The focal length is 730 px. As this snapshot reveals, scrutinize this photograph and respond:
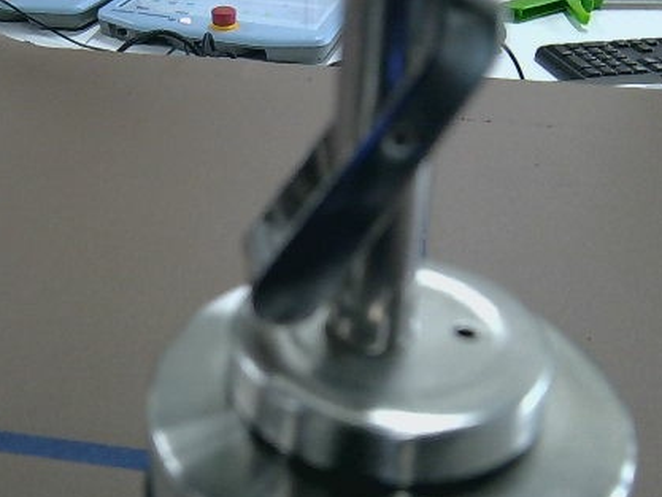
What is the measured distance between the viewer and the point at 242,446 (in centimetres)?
12.9

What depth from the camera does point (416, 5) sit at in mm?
110

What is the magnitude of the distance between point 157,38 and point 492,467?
2.732 feet

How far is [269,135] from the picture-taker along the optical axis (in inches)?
19.79

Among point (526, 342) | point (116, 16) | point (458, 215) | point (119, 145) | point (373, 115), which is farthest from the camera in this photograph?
point (116, 16)

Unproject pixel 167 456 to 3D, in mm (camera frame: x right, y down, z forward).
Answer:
(-30, 38, 130)

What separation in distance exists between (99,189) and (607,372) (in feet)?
0.97

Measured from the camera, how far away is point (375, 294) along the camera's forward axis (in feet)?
0.43

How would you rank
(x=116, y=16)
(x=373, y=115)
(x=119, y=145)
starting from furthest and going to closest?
1. (x=116, y=16)
2. (x=119, y=145)
3. (x=373, y=115)

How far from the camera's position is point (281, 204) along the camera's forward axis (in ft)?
0.43

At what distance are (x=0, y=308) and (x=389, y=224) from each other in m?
0.28

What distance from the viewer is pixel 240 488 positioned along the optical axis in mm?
124

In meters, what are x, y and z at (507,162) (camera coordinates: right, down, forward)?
(0.113, -0.055, 0.489)

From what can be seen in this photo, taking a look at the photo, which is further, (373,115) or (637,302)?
(637,302)

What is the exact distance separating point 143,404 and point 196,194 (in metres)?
0.17

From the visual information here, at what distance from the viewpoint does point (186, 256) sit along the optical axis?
38.8 cm

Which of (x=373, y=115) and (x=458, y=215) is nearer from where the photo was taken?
(x=373, y=115)

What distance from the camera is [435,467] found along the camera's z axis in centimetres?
12.1

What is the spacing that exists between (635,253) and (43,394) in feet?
1.03

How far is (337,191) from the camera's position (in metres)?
0.12

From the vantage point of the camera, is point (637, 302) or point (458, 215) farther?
point (458, 215)

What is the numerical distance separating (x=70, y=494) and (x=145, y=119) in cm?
31.0

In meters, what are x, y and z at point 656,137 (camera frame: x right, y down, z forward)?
(0.223, -0.076, 0.530)
